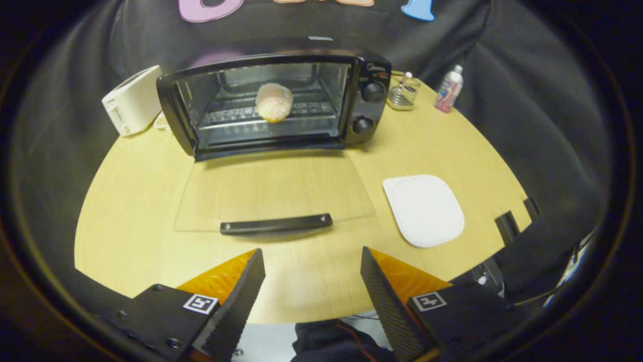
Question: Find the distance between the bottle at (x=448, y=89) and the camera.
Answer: Approximately 47.7 cm.

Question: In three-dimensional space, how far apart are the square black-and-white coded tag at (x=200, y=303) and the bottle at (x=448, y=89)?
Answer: Approximately 72.6 cm.

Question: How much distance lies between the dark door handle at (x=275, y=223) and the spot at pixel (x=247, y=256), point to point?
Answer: Approximately 9.9 cm.

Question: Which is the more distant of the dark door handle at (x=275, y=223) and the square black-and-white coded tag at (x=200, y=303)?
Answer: The dark door handle.

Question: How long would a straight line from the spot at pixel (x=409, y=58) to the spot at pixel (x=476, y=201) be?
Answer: Approximately 72.1 cm.

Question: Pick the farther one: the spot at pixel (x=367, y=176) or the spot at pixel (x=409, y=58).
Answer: The spot at pixel (x=409, y=58).

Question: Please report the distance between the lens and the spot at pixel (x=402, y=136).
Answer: Approximately 44.1 cm.

